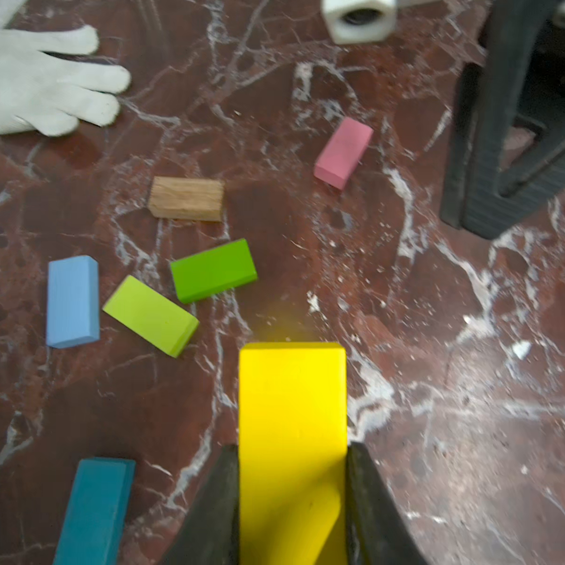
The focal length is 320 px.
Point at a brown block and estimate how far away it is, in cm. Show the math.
Pixel: (182, 198)
Edges: (150, 196), (221, 200)
Apparent size = √((221 − 150)² + (200 − 196)²) = 71 px
Physical size ≈ 6.0 cm
Distance from the camera = focal length × physical size ÷ apparent size = 320 × 6.0 ÷ 71 = 27.0 cm
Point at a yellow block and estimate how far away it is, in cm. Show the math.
Pixel: (292, 450)
Edges: (238, 453), (346, 453)
Apparent size = 346 − 238 = 108 px
Physical size ≈ 2.9 cm
Distance from the camera = focal length × physical size ÷ apparent size = 320 × 2.9 ÷ 108 = 8.6 cm
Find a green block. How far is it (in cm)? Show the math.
Pixel: (138, 307)
Edges: (115, 291), (188, 340)
Apparent size = √((188 − 115)² + (340 − 291)²) = 88 px
Physical size ≈ 6.5 cm
Distance from the camera = focal length × physical size ÷ apparent size = 320 × 6.5 ÷ 88 = 23.6 cm
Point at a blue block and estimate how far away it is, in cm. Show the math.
Pixel: (72, 297)
Edges: (72, 257), (72, 345)
Apparent size = 345 − 257 = 88 px
Physical size ≈ 6.3 cm
Distance from the camera = focal length × physical size ÷ apparent size = 320 × 6.3 ÷ 88 = 22.9 cm
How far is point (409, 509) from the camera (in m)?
0.204
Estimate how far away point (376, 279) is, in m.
0.259
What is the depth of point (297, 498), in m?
0.086
